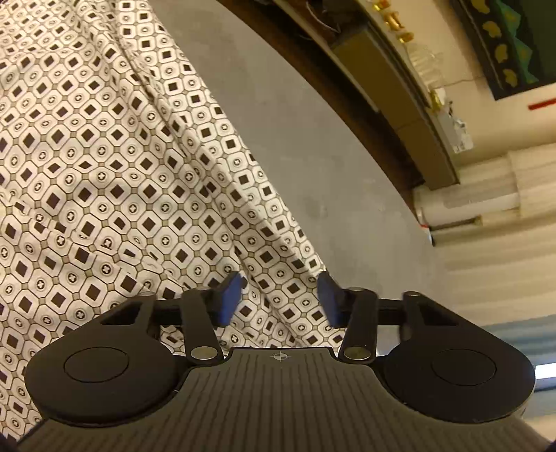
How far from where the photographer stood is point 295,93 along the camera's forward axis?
279mm

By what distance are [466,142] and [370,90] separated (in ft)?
2.988

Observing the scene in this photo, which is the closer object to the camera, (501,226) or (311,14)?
(311,14)

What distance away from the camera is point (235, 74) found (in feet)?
0.724

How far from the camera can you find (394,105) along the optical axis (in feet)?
4.064

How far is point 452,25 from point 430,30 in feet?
0.501

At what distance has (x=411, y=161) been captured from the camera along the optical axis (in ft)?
5.379

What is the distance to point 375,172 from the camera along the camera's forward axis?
0.379m

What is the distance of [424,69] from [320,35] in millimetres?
648

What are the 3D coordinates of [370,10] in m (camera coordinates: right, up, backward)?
(0.426, 1.032, -0.947)

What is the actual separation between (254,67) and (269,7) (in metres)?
1.327

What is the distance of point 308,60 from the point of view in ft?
4.007

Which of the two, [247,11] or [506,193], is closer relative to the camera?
[247,11]

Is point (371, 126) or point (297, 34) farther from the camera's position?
point (371, 126)

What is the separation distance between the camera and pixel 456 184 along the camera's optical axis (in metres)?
1.556

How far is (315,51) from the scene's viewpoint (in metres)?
1.281

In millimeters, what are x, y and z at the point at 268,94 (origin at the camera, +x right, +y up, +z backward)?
(-18, 125, -246)

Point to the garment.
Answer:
(122, 167)
